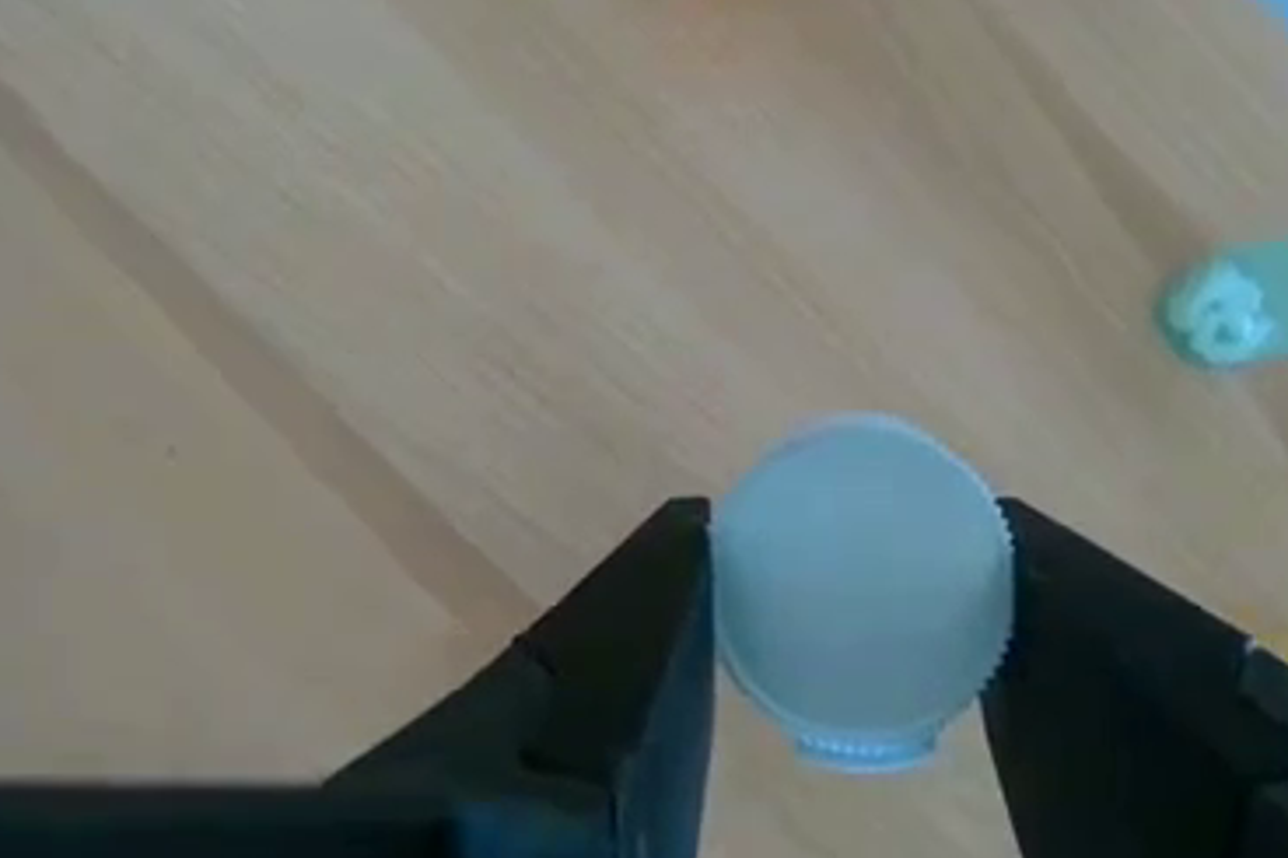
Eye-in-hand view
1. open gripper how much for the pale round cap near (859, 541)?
Roughly 2.7 centimetres.
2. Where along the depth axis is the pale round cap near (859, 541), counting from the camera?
Roughly 9.6 centimetres.
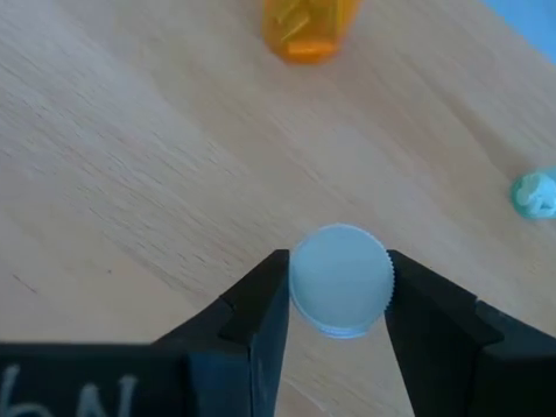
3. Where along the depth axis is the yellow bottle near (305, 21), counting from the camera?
Roughly 15.3 centimetres.
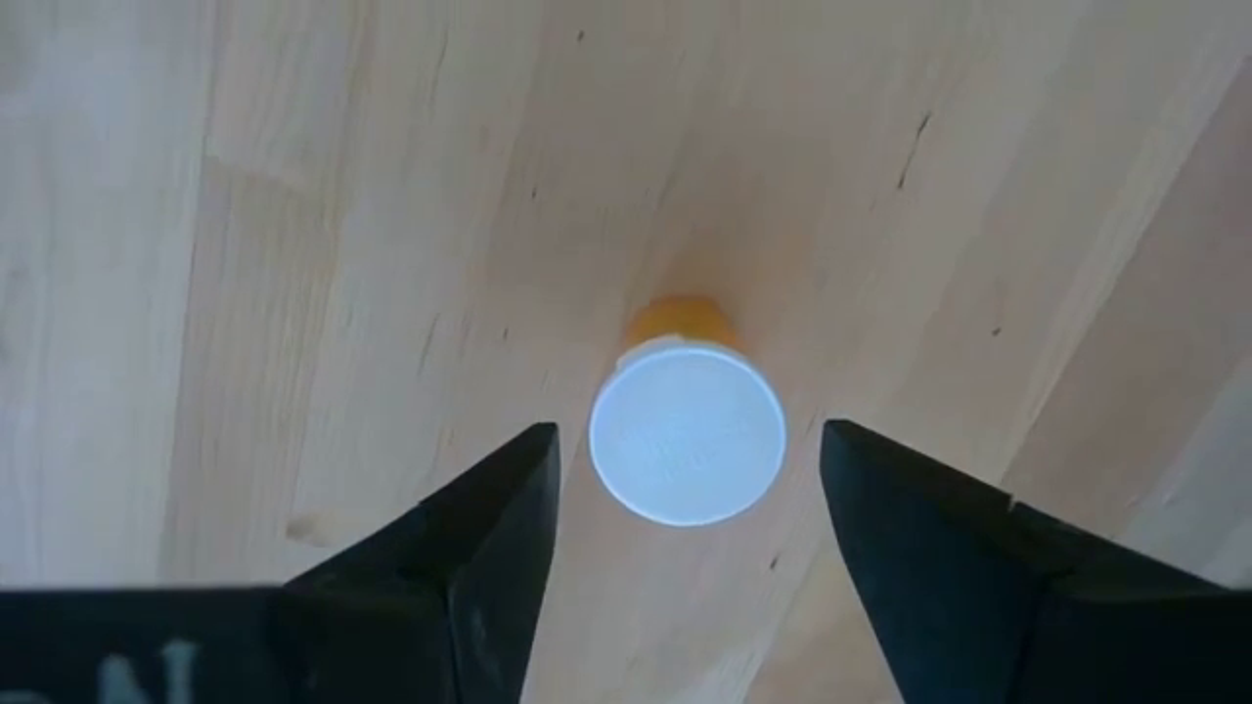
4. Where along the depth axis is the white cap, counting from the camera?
Roughly 14.4 centimetres.
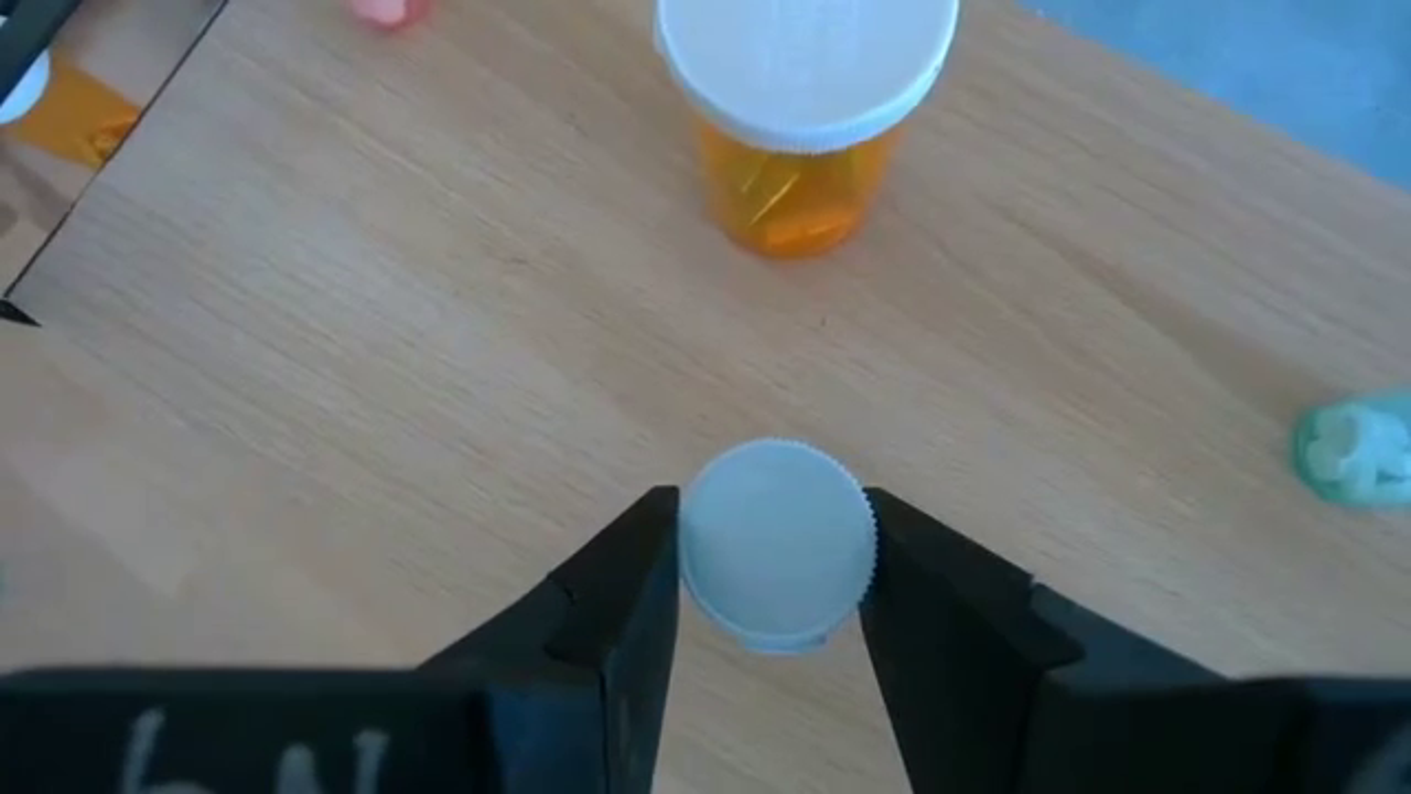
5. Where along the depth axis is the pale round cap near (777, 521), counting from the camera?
Roughly 9.5 centimetres.
